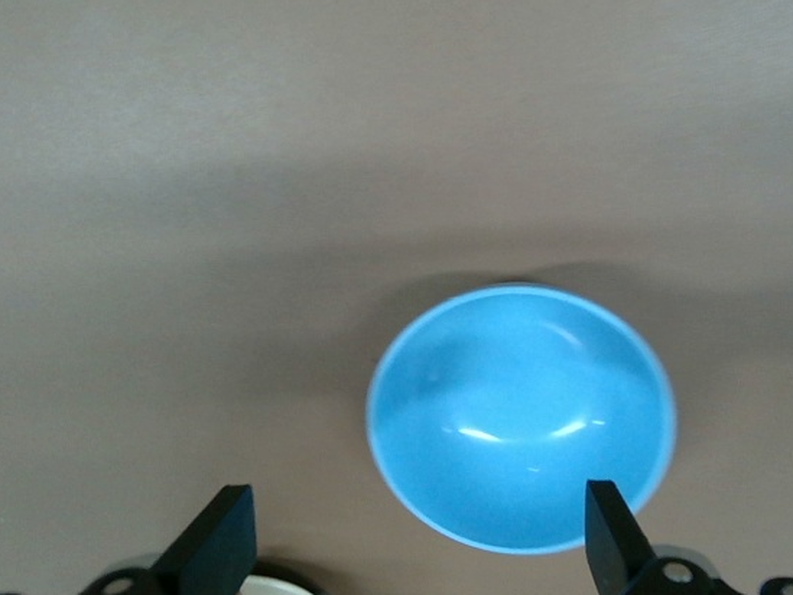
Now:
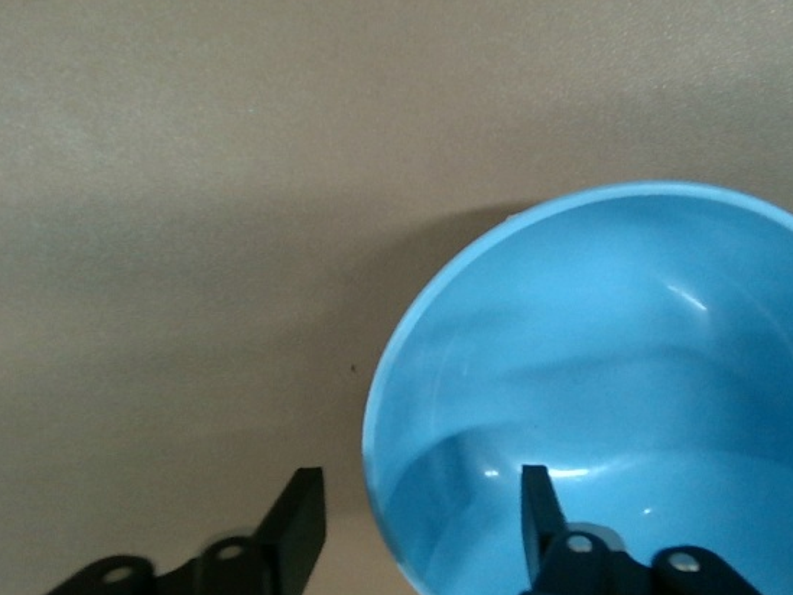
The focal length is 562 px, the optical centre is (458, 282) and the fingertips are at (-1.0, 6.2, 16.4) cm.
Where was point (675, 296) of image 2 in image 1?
[565, 343]
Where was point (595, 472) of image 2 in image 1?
[507, 443]
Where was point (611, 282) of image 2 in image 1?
[527, 332]
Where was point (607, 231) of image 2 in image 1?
[524, 302]
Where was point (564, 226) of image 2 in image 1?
[498, 296]
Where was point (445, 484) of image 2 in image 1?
[417, 437]
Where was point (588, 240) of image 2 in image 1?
[515, 309]
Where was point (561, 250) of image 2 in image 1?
[497, 310]
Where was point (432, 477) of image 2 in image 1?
[409, 431]
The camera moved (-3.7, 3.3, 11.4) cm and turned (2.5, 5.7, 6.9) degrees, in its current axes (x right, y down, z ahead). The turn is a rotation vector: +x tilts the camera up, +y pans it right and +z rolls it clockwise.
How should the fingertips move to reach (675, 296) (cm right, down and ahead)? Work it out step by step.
Match in image 1: (565, 343)
Lens distortion: small
Without the rotation = (565, 343) rotated by (-2.5, -5.7, -6.9) degrees = (516, 357)
Disparity in x = 516 - 675 = -159 px
Pixels from centre = 516 - 458 = 58 px
Depth = (focal length × move right - pixels from centre × move ahead) / disparity = (562 × (-3.7) - 58 × 11.4) / (-159) = (-2079.4 - 661.2) / (-159) = -2740.6 / (-159) = 17.2 cm
Right of the camera = (x - centre x) × depth / focal length = (675 - 458) × 17.2 / 562 = 6.6 cm
Down from the camera = (y - centre y) × depth / focal length = (296 - 282) × 17.2 / 562 = 0.4 cm
From the fingertips = (right, down, depth) - fingertips = (6.6, 0.4, 17.2) - (-1.0, 6.2, 16.4) = (7.6, -5.8, 0.8) cm
Between the fingers? no
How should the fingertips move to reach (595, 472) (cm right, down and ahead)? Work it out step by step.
Match in image 1: (507, 443)
Lens distortion: small
Without the rotation = (507, 443) rotated by (-2.5, -5.7, -6.9) degrees = (472, 465)
Disparity in x = 472 - 595 = -123 px
Pixels from centre = 472 - 458 = 14 px
Depth = (focal length × move right - pixels from centre × move ahead) / disparity = (562 × (-3.7) - 14 × 11.4) / (-123) = (-2079.4 - 159.6) / (-123) = -2239 / (-123) = 18.2 cm
Right of the camera = (x - centre x) × depth / focal length = (595 - 458) × 18.2 / 562 = 4.4 cm
Down from the camera = (y - centre y) × depth / focal length = (472 - 282) × 18.2 / 562 = 6.2 cm
From the fingertips = (right, down, depth) - fingertips = (4.4, 6.2, 18.2) - (-1.0, 6.2, 16.4) = (5.4, 0.0, 1.8) cm
Between the fingers? no
